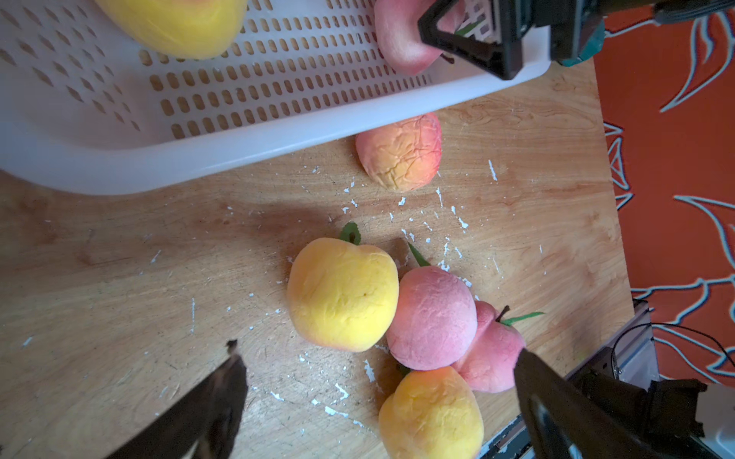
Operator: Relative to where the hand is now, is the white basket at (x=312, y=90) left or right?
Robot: left
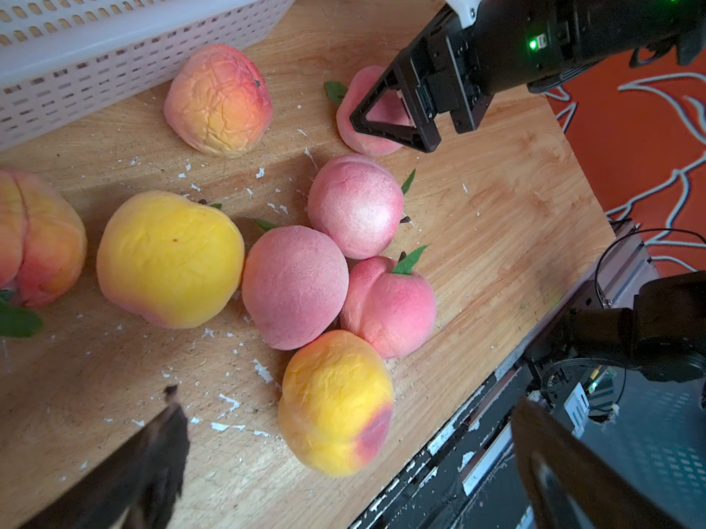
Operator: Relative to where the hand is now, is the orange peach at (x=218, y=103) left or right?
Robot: left
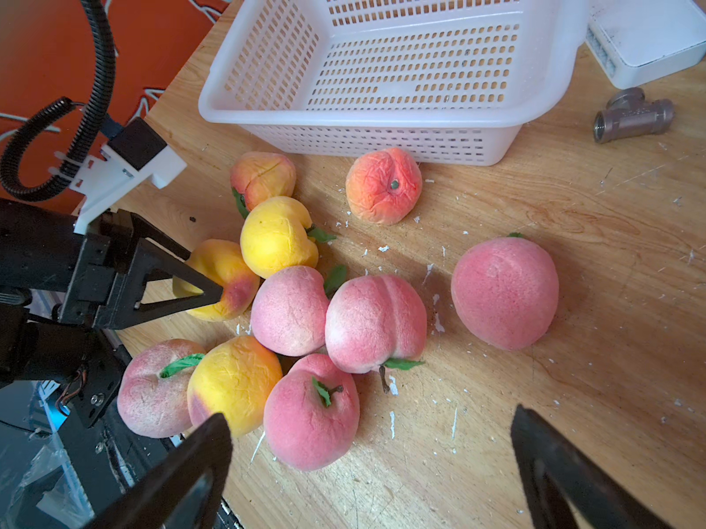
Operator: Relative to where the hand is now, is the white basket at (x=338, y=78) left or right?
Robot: left
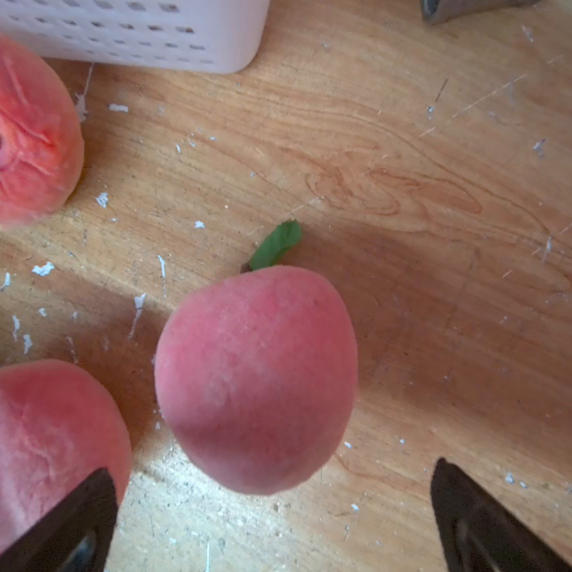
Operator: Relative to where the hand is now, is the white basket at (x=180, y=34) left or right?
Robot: left
